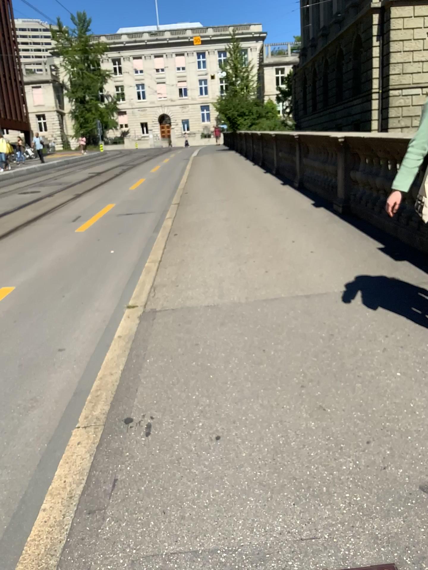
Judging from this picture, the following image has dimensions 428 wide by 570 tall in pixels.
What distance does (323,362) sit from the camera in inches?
107

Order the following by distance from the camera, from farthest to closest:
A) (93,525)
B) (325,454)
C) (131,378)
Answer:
(131,378)
(325,454)
(93,525)

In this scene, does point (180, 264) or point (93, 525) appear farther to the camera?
point (180, 264)

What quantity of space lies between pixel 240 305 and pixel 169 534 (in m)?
2.22

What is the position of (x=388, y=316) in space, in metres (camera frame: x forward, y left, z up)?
(3.29, -1.19, -0.23)

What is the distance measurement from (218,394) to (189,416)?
0.76 ft

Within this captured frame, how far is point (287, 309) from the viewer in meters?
3.58

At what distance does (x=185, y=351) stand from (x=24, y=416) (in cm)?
99

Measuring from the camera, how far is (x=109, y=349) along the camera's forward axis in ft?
10.5

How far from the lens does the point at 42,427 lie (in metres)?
2.52

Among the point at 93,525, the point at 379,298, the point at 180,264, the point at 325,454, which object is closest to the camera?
the point at 93,525

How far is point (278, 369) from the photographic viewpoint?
2699mm

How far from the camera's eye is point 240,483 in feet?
6.15

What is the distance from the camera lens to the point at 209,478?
1919 millimetres

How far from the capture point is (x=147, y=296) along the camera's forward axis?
13.4 feet

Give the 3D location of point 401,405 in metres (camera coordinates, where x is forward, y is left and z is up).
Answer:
(2.25, -0.88, -0.57)

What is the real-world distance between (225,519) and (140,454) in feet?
1.80

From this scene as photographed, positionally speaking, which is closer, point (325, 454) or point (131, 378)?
point (325, 454)

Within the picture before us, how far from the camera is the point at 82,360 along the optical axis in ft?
10.5

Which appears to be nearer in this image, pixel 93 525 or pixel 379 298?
pixel 93 525

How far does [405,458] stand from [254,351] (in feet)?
3.90

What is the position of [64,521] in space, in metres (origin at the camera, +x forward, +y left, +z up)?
(1.78, 0.56, -0.88)

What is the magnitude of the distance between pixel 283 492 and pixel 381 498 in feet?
1.15
